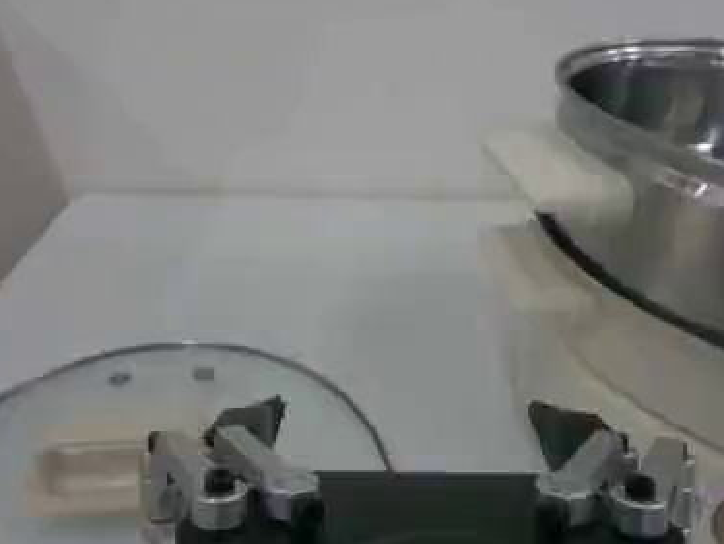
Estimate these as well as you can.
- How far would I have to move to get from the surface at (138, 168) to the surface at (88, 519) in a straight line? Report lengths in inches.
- 17.3 inches.
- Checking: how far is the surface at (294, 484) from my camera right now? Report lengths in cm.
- 12.5 centimeters.
